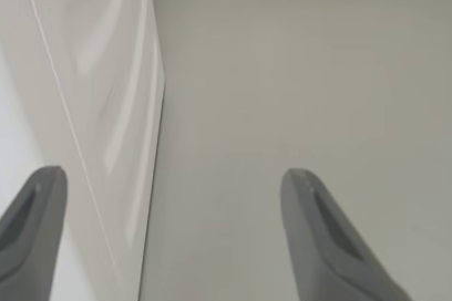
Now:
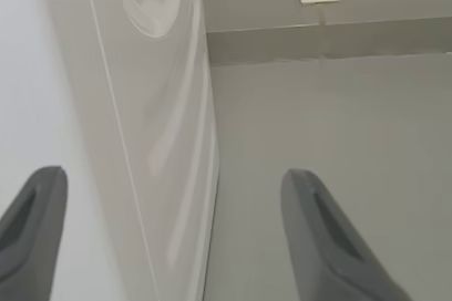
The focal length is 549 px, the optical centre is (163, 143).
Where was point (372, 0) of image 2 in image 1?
out of view
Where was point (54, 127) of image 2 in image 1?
out of view
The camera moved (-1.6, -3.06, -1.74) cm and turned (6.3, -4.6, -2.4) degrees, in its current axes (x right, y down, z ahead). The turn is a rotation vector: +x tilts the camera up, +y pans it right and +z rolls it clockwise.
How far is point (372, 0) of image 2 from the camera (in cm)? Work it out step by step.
In image 1: out of view, so can't triangulate
Estimated depth ≈ 105.6 cm
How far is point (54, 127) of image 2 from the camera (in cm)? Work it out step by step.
In image 1: out of view, so can't triangulate
Estimated depth ≈ 25.6 cm
